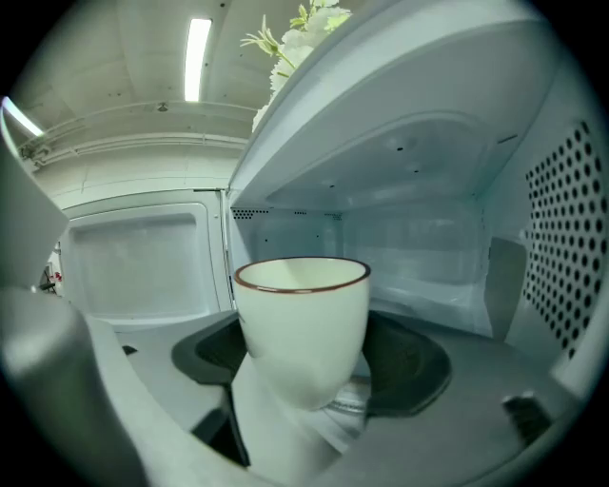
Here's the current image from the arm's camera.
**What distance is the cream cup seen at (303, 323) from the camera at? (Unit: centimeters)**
4.7 centimeters

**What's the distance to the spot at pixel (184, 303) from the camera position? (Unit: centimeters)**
17.6 centimeters

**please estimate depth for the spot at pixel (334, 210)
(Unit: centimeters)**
31.9 centimeters

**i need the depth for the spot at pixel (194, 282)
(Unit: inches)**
7.3 inches

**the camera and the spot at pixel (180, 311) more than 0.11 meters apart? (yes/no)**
Yes

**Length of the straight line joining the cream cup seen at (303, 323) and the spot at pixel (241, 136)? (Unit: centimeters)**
341.5 centimeters

